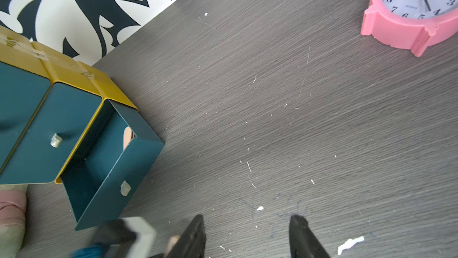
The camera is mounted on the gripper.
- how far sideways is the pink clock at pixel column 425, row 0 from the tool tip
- 19.0cm to the right
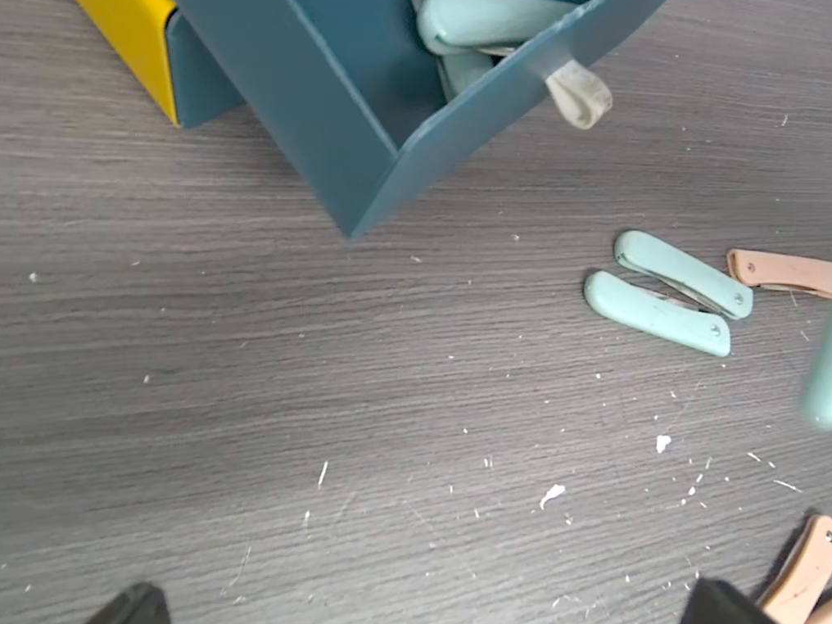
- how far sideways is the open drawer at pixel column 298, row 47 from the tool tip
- 3.0cm to the left
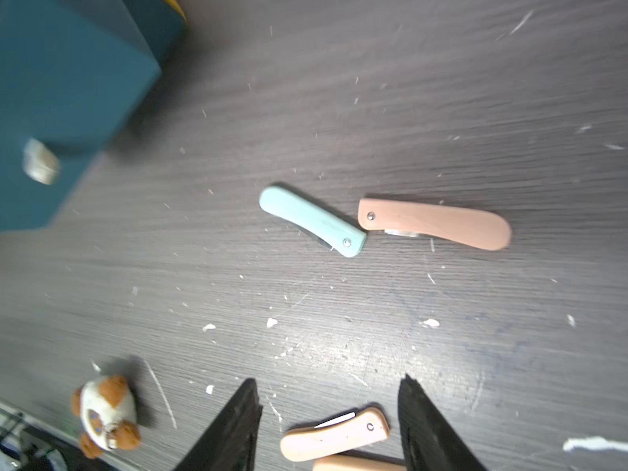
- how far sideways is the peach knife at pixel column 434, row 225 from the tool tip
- 6.5cm to the right
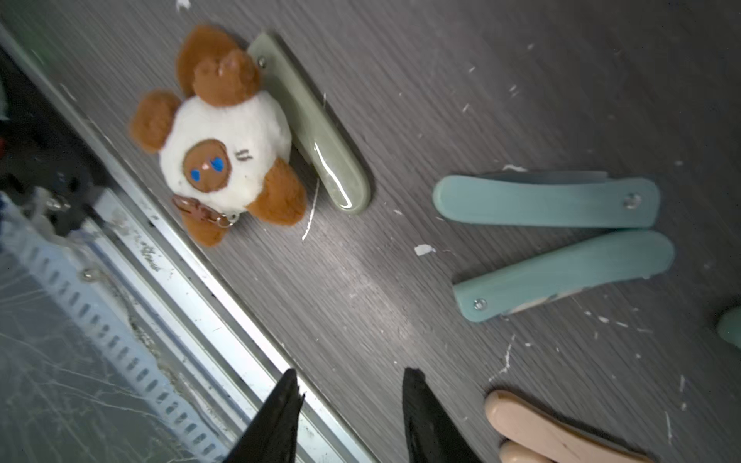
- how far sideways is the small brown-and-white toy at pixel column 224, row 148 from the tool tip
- 6.3cm to the left
